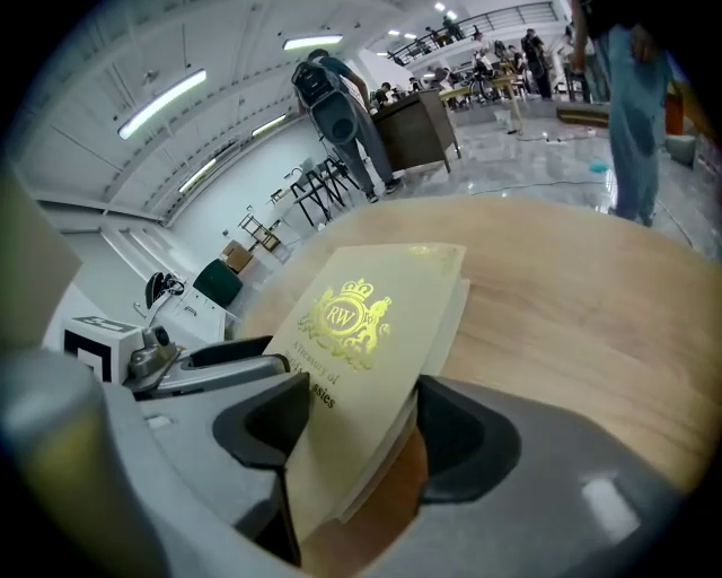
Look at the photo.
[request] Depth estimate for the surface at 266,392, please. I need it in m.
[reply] 0.069 m
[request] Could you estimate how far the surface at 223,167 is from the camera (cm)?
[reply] 300.1 cm
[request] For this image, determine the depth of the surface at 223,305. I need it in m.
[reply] 2.270 m
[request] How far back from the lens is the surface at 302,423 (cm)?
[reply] 9.5 cm
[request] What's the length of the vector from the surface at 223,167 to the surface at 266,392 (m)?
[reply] 5.555 m
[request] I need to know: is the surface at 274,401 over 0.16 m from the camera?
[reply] No
